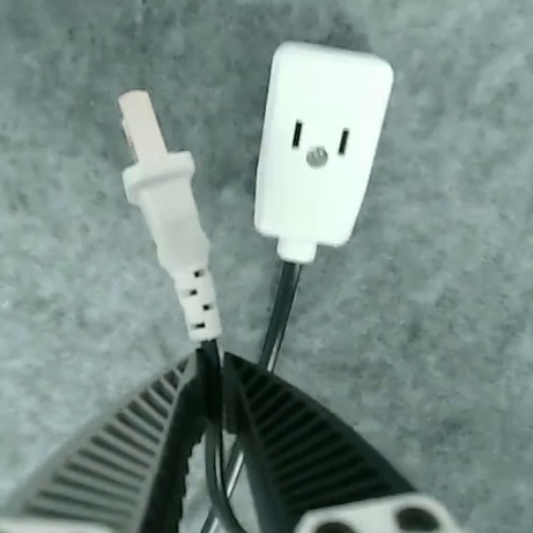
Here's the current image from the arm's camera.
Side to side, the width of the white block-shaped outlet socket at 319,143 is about 30 mm.
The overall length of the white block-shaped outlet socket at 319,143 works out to 59 mm.
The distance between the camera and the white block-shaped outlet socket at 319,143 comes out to 136 mm.
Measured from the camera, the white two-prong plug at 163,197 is 112 mm away.
